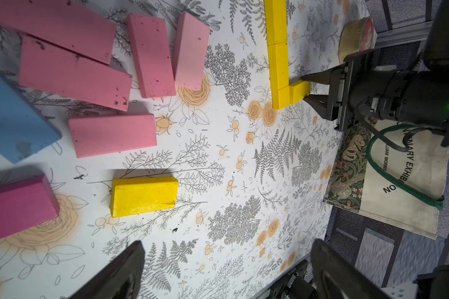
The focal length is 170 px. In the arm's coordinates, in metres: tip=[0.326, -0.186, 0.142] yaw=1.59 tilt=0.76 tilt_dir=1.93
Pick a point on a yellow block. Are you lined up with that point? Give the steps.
Yellow block: at (139, 195)
Where the gripper would land if lowered vertically: (155, 184)
Error right in the image ≈ -0.015 m
Error up in the image ≈ -0.006 m
Image right, in the arm's axes = (cos(yaw), sin(yaw)) = (cos(1.59), sin(1.59)) = (-0.019, 1.000)
Image up, in the arm's axes = (-sin(yaw), cos(yaw)) = (-1.000, -0.019)
Move = error right × image right + error up × image up = -0.015 × (-0.019, 1.000) + (-0.006) × (-1.000, -0.019) = (0.006, -0.015) m
Goal = tip + move = (0.326, -0.186) + (0.006, -0.015) = (0.332, -0.201) m
Distance to move = √(0.006² + (-0.015)²) = 0.016 m
Lined up (within 0.02 m)? 0.016 < 0.02, so yes
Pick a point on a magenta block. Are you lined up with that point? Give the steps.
Magenta block: at (147, 32)
Where the gripper would land if lowered vertically: (155, 184)
Error right in the image ≈ 0.004 m
Error up in the image ≈ 0.128 m
Image right, in the arm's axes = (cos(yaw), sin(yaw)) = (cos(1.59), sin(1.59)) = (-0.019, 1.000)
Image up, in the arm's axes = (-sin(yaw), cos(yaw)) = (-1.000, -0.019)
Move = error right × image right + error up × image up = 0.004 × (-0.019, 1.000) + 0.128 × (-1.000, -0.019) = (-0.128, 0.002) m
Goal = tip + move = (0.326, -0.186) + (-0.128, 0.002) = (0.198, -0.184) m
Distance to move = √((-0.128)² + 0.002²) = 0.128 m
Lined up (within 0.02 m)? 0.128 ≥ 0.02, so no
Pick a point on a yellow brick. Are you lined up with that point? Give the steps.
Yellow brick: at (277, 49)
Where the gripper would land if lowered vertically: (155, 184)
Error right in the image ≈ 0.185 m
Error up in the image ≈ 0.145 m
Image right, in the arm's axes = (cos(yaw), sin(yaw)) = (cos(1.59), sin(1.59)) = (-0.019, 1.000)
Image up, in the arm's axes = (-sin(yaw), cos(yaw)) = (-1.000, -0.019)
Move = error right × image right + error up × image up = 0.185 × (-0.019, 1.000) + 0.145 × (-1.000, -0.019) = (-0.149, 0.182) m
Goal = tip + move = (0.326, -0.186) + (-0.149, 0.182) = (0.177, -0.004) m
Distance to move = √((-0.149)² + 0.182²) = 0.235 m
Lined up (within 0.02 m)? 0.235 ≥ 0.02, so no
